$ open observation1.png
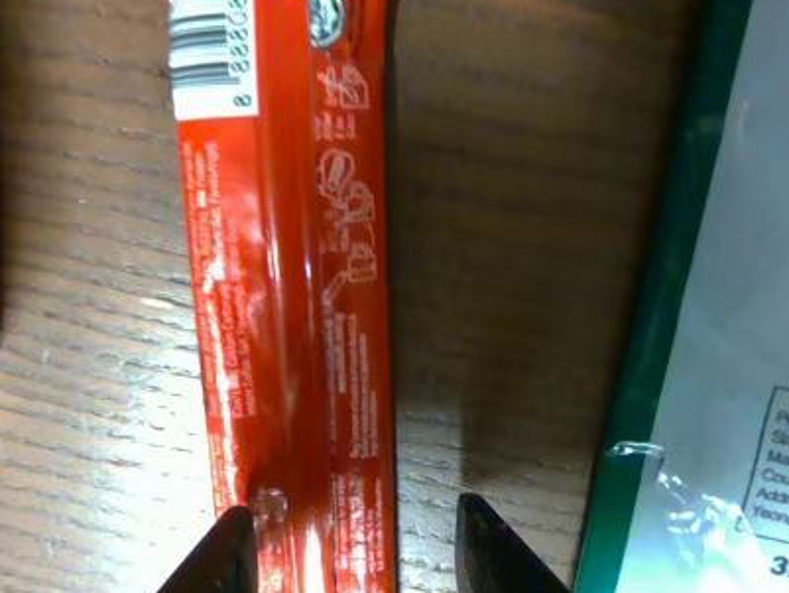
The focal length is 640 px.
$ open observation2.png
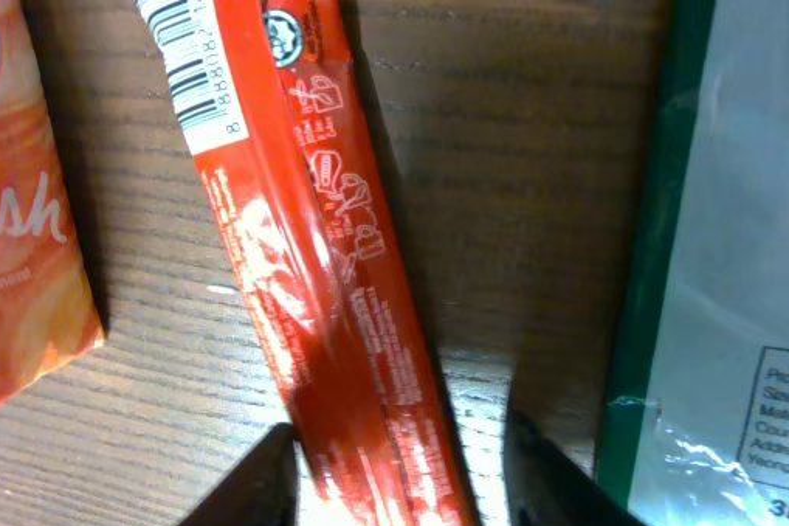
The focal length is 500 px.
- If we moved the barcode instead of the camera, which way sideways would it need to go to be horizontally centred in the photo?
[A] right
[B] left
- A
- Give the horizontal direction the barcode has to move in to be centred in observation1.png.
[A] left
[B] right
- B
